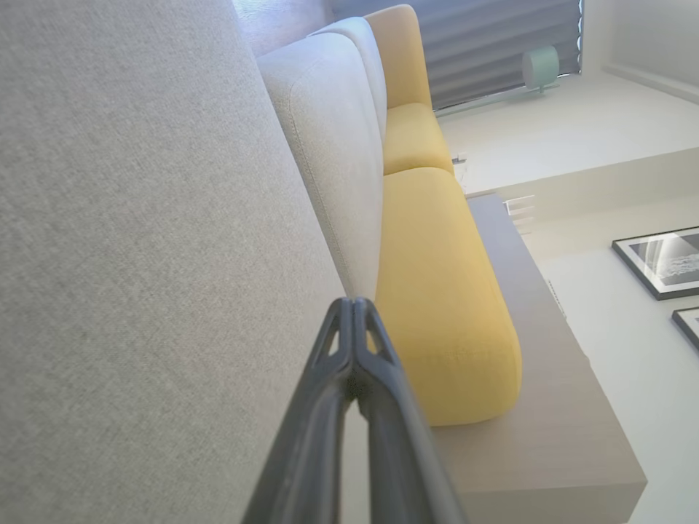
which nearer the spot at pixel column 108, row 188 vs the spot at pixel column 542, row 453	the spot at pixel column 108, row 188
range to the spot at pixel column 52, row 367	0.127 metres
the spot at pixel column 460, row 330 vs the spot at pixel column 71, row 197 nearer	the spot at pixel column 71, row 197
